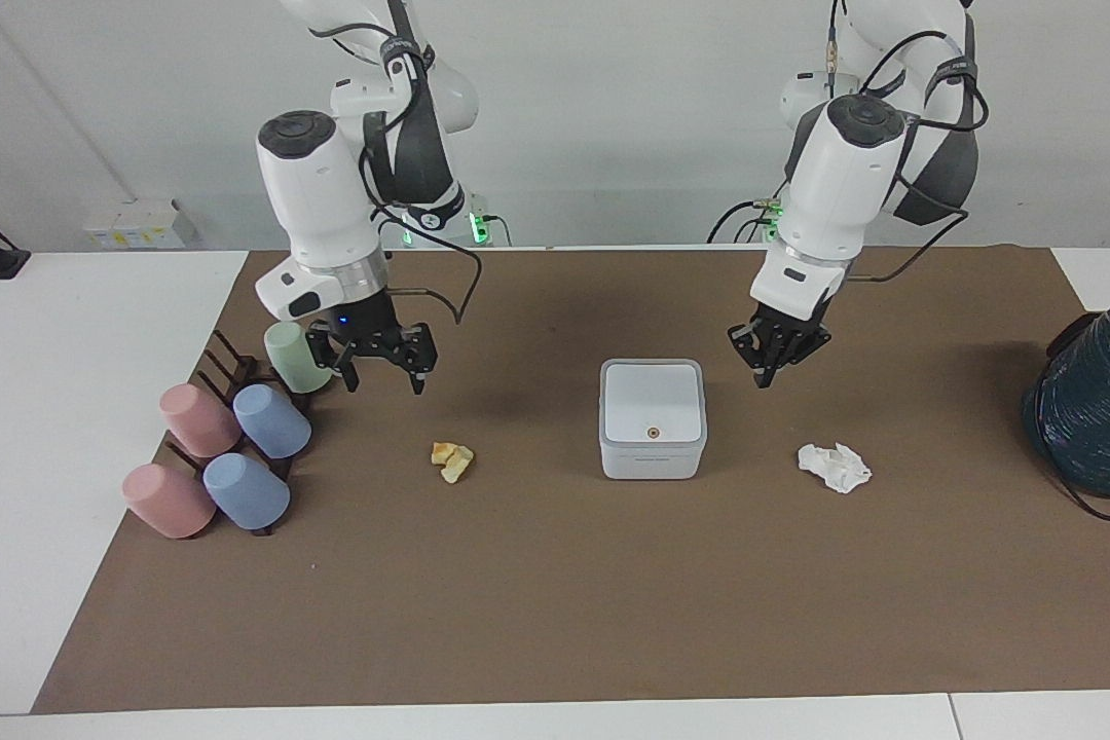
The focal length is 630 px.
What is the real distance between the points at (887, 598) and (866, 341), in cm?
44.6
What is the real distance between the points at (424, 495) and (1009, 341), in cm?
102.4
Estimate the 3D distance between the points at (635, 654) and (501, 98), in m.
1.413
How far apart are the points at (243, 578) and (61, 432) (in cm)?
42.2
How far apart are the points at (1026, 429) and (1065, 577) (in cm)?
23.3
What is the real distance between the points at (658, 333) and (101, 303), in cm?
100.5
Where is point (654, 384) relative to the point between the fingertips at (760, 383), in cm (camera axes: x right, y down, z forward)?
-13.2, 0.4, 10.2
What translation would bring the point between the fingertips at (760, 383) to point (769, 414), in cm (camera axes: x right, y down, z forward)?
5.9, 5.5, 22.1
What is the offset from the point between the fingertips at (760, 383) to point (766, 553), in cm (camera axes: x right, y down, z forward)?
2.6, 24.2, 8.7
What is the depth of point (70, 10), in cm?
141.8
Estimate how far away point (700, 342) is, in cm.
111.3
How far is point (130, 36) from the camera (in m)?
1.471
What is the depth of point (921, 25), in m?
0.682
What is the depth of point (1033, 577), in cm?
88.3
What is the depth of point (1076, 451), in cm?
91.5
